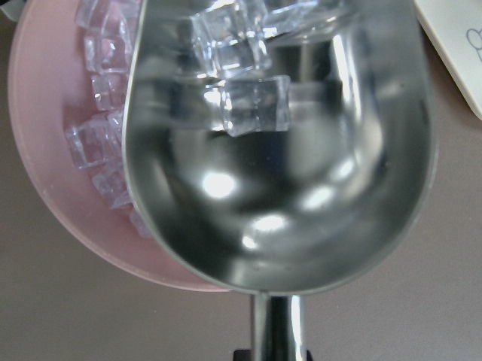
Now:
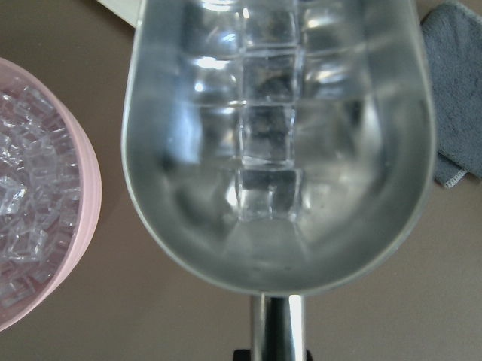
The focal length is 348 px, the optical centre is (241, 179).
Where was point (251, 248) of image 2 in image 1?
moved
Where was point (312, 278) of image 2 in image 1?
on the gripper
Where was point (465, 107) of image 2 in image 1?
out of view
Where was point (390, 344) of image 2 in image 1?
out of view
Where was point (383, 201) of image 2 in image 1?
moved
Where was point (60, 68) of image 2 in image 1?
out of view
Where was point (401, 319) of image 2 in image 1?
out of view
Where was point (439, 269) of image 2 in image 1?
out of view
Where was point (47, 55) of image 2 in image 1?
out of view
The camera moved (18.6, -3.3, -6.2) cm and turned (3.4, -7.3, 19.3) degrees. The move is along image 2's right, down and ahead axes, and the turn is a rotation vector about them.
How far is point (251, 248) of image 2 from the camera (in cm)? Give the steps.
Match in image 1: it moved, so can't triangulate
Depth ≈ 14.6 cm
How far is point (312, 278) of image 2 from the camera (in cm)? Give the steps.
Match in image 1: it moves with the camera, so can't triangulate
Depth ≈ 13.3 cm
